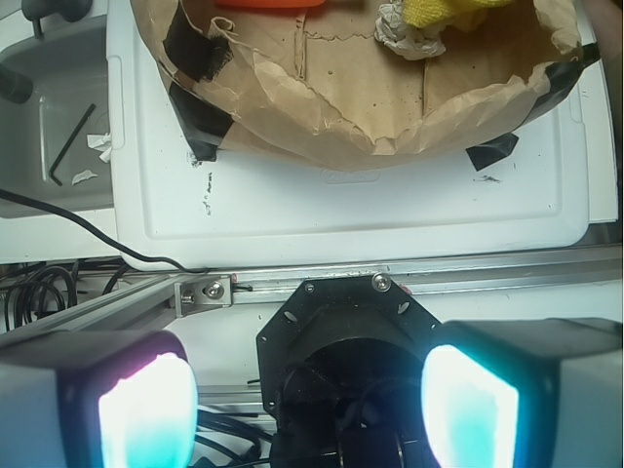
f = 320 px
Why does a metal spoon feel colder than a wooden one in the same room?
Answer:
Metal conducts heat away from your hand faster than wood does.
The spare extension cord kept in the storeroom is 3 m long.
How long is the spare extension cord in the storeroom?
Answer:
3 m
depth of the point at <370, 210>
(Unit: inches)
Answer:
10.9
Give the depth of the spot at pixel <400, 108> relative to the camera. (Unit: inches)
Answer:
10.9
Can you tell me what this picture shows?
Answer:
It looks down past two brightly glowing gripper fingers at a cluttered work area, with an open brown paper bag held by black tape on a white plastic surface above a metal rail and a black mount.
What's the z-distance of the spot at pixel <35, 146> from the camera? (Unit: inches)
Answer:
12.8
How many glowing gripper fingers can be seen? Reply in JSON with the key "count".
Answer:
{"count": 2}
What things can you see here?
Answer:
I can see a brown paper bag, black tape, a yellow cloth-like item, something orange, a white plastic surface, a grey tray, black cables, metal rails, a black mount and two glowing gripper fingers.
